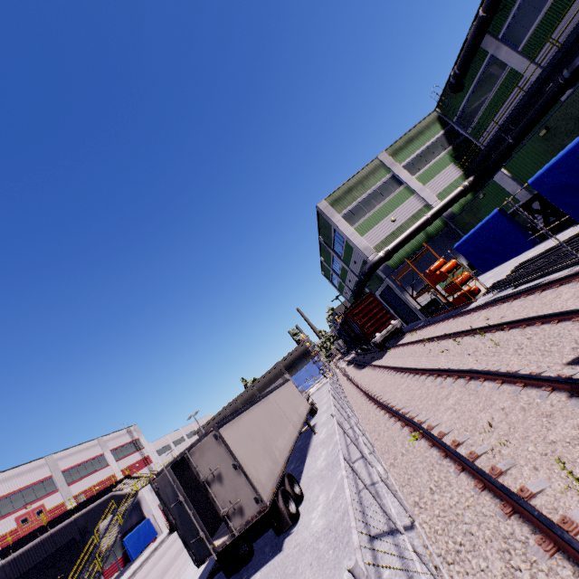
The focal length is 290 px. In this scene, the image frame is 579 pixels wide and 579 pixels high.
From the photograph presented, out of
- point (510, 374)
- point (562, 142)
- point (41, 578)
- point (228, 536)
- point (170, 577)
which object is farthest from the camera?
point (41, 578)

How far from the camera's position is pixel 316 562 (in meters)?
6.70

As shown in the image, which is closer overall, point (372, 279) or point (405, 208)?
point (405, 208)

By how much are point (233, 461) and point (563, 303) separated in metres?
10.3

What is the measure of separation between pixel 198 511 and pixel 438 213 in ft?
90.4

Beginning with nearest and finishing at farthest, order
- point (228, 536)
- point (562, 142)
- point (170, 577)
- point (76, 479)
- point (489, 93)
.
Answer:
point (228, 536), point (170, 577), point (562, 142), point (489, 93), point (76, 479)

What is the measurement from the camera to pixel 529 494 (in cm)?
362

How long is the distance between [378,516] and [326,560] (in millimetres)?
1873

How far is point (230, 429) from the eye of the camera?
9.79 m

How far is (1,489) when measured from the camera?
28.7 meters

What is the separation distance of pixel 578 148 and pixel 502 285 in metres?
8.27

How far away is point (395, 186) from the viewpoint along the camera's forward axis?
29047 millimetres

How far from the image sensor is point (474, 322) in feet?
41.3

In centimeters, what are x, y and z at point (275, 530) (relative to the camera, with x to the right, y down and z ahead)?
(-44, 749, 899)

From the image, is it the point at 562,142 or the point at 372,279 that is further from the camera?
the point at 372,279

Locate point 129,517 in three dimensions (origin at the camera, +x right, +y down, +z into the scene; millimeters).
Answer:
(-17443, 24954, 31625)

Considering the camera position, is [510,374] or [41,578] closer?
[510,374]

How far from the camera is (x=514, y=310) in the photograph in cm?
1012

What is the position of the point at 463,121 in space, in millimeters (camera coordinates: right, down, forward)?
(16778, -16168, 27891)

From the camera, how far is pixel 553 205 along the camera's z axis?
1748 centimetres

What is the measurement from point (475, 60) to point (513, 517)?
32.5 metres

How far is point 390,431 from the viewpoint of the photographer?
347 inches

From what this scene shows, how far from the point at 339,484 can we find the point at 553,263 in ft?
38.0
